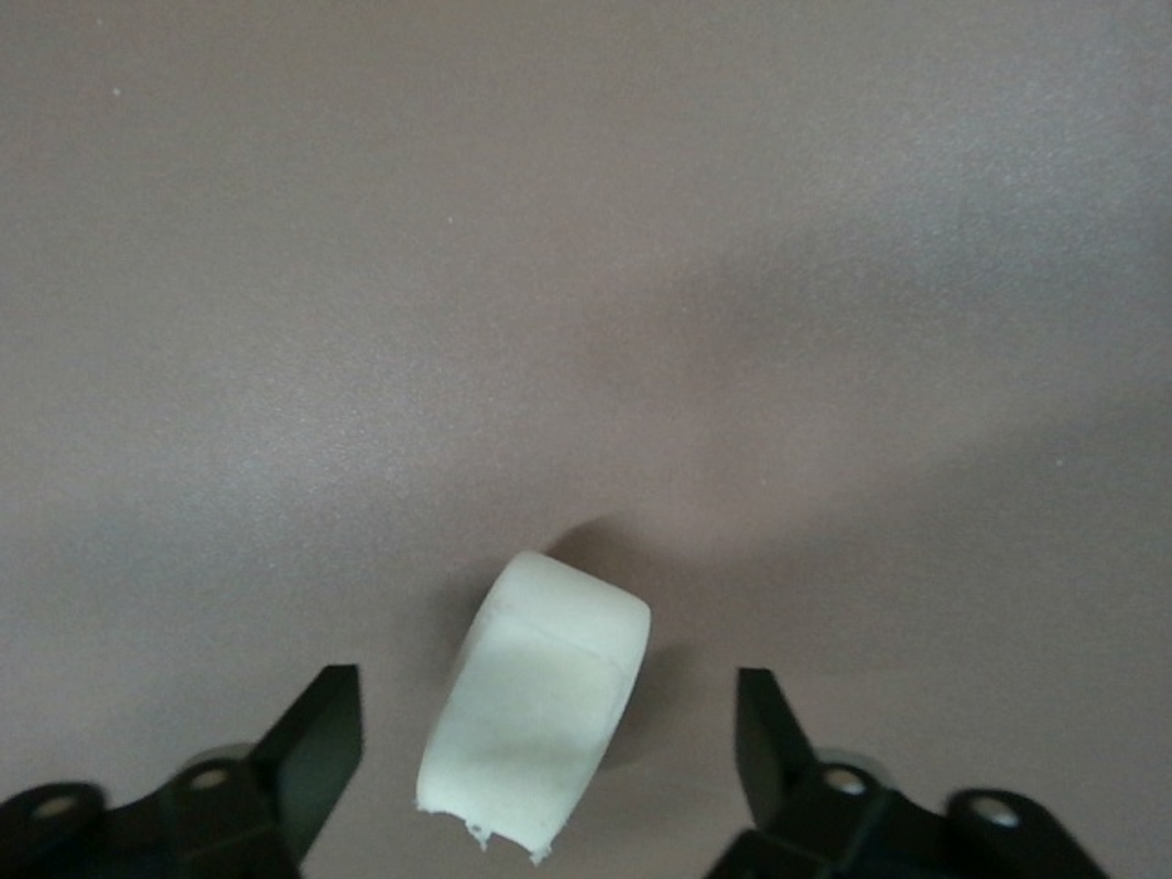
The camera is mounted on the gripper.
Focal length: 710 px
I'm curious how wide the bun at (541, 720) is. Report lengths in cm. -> Maybe 3.5 centimetres.
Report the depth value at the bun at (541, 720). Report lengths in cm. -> Roughly 14.7 centimetres from the viewpoint.
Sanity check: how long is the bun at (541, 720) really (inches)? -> Looks like 2.4 inches.
